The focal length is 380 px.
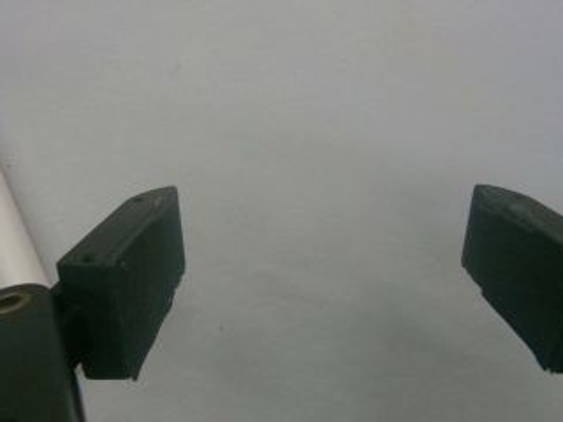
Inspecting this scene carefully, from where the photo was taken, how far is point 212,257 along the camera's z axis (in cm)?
13.2

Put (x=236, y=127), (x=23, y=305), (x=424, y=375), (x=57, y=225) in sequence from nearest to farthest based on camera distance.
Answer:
(x=23, y=305) → (x=424, y=375) → (x=57, y=225) → (x=236, y=127)

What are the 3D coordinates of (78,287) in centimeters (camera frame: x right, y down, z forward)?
(-3.4, 1.3, 6.6)

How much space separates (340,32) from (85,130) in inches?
5.21

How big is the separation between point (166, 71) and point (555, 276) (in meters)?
0.174

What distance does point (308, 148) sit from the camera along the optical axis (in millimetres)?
157

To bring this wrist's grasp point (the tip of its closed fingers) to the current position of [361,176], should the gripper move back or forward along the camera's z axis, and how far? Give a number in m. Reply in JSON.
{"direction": "forward", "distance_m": 0.038}

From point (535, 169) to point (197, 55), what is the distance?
0.161m

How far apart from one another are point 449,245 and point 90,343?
11.4 cm

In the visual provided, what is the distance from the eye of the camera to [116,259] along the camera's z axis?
6.6 centimetres

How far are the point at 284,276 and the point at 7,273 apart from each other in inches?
3.29

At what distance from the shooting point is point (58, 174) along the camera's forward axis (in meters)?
0.151

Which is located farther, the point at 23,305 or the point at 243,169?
the point at 243,169

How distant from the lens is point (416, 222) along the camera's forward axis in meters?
0.139

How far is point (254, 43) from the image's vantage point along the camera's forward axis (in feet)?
0.635

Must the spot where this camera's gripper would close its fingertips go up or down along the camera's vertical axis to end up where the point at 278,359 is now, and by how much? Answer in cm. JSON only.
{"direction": "down", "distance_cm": 3.8}

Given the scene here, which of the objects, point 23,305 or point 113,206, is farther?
point 113,206

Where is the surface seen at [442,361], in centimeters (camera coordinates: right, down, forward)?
(4.9, 4.6, 11.4)

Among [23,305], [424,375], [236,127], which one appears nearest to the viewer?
[23,305]

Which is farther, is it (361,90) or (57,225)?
(361,90)

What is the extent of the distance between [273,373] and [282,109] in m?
0.108

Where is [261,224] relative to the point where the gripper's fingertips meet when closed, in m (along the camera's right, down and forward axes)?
(-0.021, -0.002, 0.027)

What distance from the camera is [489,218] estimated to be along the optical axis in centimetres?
8.4

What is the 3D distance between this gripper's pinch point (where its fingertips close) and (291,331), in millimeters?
33

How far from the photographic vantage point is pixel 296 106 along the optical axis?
0.557ft

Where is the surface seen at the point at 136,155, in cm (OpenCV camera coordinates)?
(-5.8, -2.2, 15.6)

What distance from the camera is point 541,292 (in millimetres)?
71
